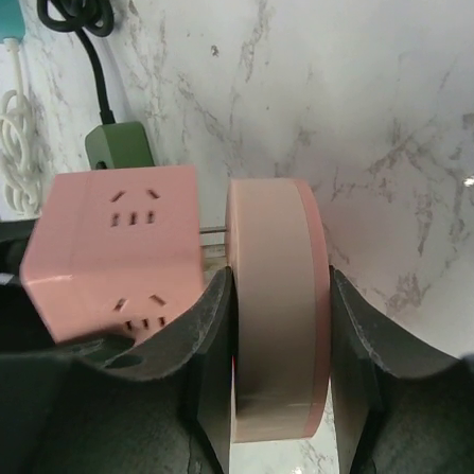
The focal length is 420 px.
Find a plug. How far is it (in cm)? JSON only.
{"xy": [115, 145], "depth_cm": 28.5}
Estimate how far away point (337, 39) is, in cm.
16.8
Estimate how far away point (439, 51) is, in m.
0.14
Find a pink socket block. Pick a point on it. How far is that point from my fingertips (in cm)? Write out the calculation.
Where the fingertips would meet: pixel (285, 278), depth ≈ 14.9 cm
Pink socket block: pixel (112, 264), depth ≈ 14.2 cm
Forward = object depth − fingertip depth = 14.2 − 14.9 = -0.7 cm
Right of the fingertips ≈ -5.9 cm
Down from the fingertips ≈ -0.6 cm
Straight-line distance = √(forward² + right² + down²) = √((-0.7)² + (-5.9)² + (-0.6)²) = 6.0 cm
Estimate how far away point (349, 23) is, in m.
0.16
